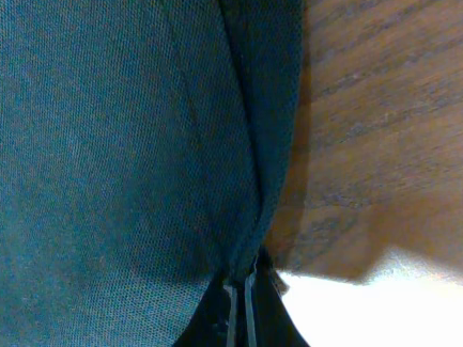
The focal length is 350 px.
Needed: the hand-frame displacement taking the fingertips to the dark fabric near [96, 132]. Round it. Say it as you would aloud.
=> four centimetres left, then four centimetres up, then two centimetres forward
